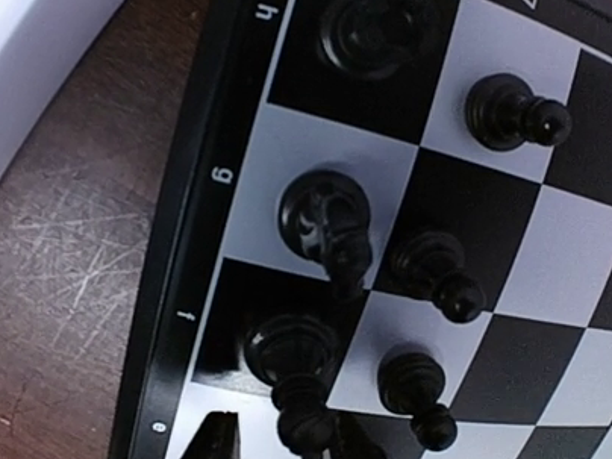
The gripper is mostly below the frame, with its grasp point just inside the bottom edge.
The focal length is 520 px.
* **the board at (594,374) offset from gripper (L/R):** 8.8 centimeters to the right
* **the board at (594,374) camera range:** 11.5 centimeters
